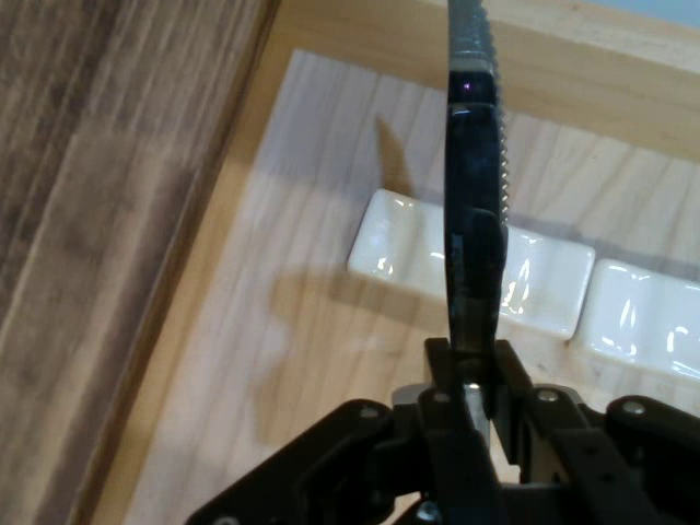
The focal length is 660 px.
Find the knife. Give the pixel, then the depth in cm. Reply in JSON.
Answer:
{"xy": [474, 209], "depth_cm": 16.3}

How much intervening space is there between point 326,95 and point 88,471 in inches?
8.13

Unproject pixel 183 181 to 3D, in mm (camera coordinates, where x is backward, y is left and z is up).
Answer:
(-228, 58, 28)

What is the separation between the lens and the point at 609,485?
9.9 centimetres

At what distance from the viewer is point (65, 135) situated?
0.238m

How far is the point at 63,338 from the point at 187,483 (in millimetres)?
130

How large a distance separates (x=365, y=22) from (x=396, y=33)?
0.046 feet

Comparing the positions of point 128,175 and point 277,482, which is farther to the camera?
point 128,175

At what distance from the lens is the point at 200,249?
0.340 m

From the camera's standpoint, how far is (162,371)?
337 millimetres

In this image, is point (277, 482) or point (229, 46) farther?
point (229, 46)

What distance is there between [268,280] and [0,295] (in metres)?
0.127

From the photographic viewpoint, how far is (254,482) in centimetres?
11.0

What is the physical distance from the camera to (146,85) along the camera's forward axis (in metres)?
0.234

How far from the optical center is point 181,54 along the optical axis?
9.19 inches

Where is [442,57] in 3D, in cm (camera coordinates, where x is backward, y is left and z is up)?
(-29.4, -4.1, 9.1)

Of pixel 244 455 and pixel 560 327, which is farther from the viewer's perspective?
pixel 244 455

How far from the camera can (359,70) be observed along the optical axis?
33.6cm
